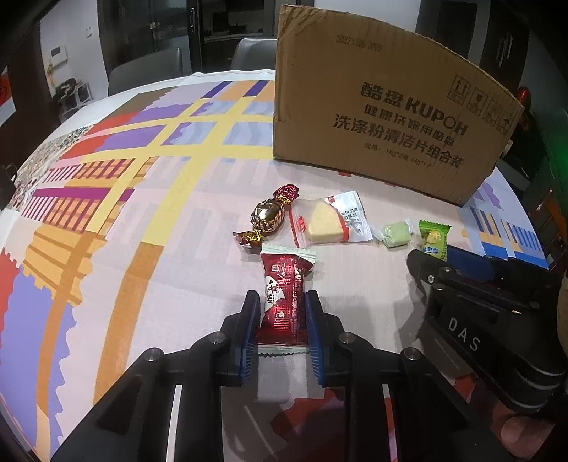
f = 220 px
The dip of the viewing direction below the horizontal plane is 53°.
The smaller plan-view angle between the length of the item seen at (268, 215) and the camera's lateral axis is 59°.
